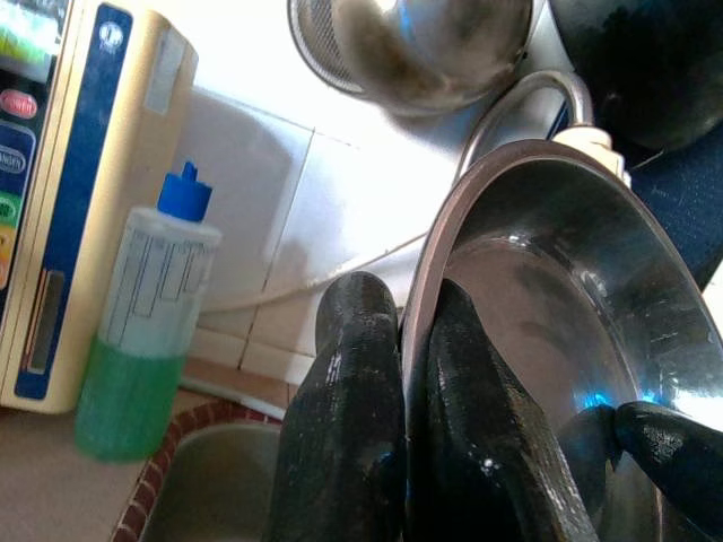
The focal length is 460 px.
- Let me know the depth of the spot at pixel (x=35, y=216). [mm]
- Looking through the camera, the spot at pixel (x=35, y=216) is about 267 millimeters away.
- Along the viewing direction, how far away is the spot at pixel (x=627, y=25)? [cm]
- From the viewpoint of this photo, the spot at pixel (x=627, y=25) is 35.0 centimeters away.
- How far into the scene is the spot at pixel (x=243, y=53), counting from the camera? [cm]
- The spot at pixel (x=243, y=53) appears at a camera distance of 43.2 centimeters.
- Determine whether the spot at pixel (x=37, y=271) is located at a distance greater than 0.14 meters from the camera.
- yes
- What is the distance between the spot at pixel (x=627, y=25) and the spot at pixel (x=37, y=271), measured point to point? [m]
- The real-world distance between the spot at pixel (x=627, y=25) and the spot at pixel (x=37, y=271) is approximately 0.452 meters.
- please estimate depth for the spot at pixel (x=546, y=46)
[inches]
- The spot at pixel (x=546, y=46) is at a depth of 17.0 inches.
